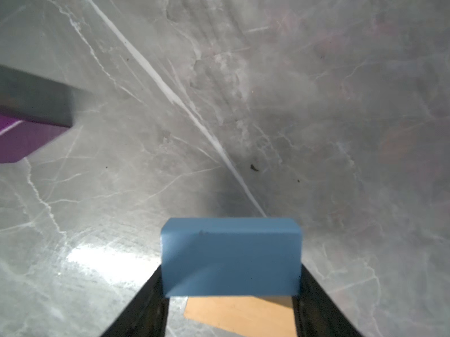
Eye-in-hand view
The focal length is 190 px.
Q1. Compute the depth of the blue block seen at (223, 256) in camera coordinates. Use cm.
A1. about 7.9 centimetres

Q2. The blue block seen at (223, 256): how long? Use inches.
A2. about 2.3 inches

